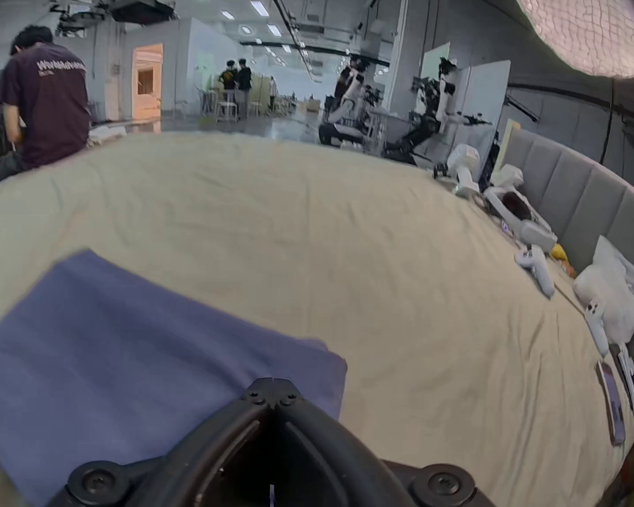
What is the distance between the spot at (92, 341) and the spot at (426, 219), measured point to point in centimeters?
53

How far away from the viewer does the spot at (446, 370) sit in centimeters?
19

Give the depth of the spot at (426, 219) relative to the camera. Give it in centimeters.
47

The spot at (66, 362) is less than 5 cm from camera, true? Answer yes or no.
no

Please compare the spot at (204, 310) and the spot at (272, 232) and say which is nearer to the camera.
spot at (204, 310)

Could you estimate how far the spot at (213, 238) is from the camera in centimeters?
27

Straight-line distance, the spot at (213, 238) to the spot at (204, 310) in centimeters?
12

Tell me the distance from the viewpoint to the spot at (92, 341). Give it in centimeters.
12

